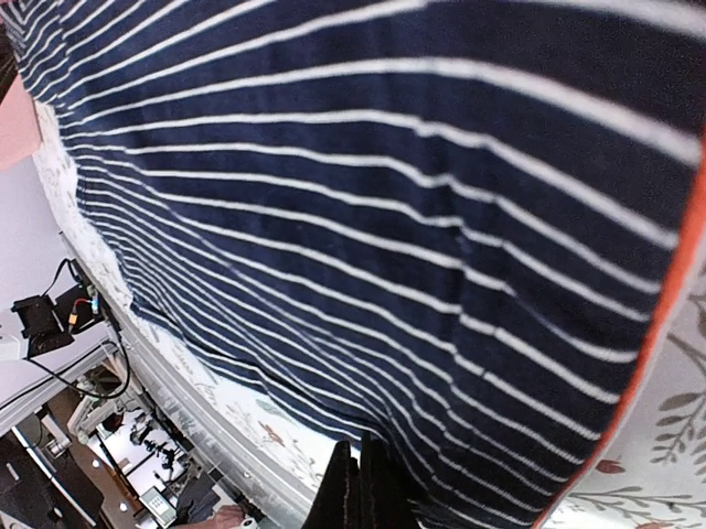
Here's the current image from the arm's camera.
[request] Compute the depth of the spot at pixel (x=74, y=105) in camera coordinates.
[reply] Around 12.8 centimetres.
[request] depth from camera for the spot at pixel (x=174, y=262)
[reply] It's roughly 13.0 centimetres from the lens.
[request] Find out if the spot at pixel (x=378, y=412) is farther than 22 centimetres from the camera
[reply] no
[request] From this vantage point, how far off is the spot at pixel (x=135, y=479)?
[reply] About 312.6 centimetres.
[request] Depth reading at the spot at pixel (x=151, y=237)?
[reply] I'd estimate 13.3 centimetres.
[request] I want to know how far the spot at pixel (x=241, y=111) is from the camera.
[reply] 6.5 centimetres.
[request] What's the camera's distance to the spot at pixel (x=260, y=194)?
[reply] Maybe 7.4 centimetres.
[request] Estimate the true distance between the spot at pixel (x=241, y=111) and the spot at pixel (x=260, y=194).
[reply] It comes to 1.7 centimetres.
